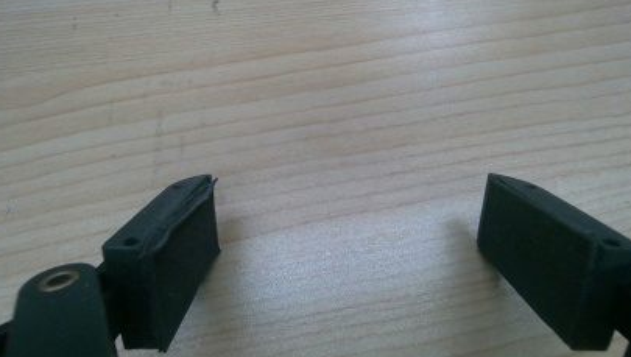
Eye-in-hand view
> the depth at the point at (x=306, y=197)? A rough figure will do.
~11 cm
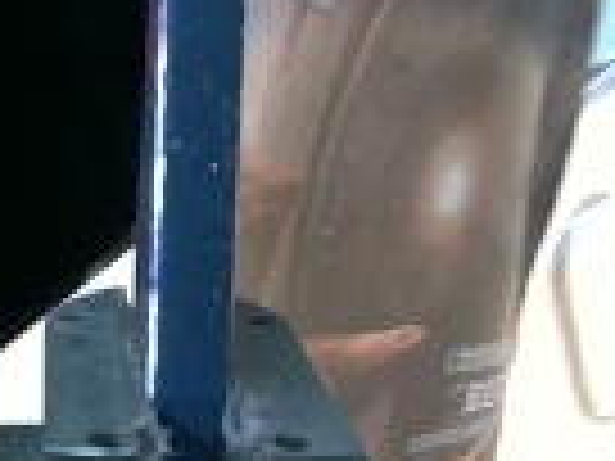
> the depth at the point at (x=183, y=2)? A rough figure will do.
~8 cm
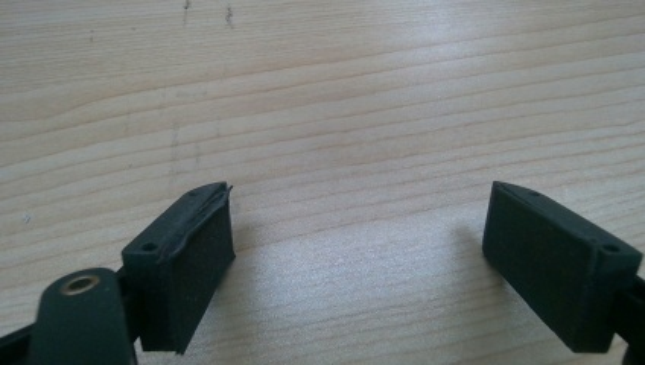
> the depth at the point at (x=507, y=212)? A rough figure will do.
~8 cm
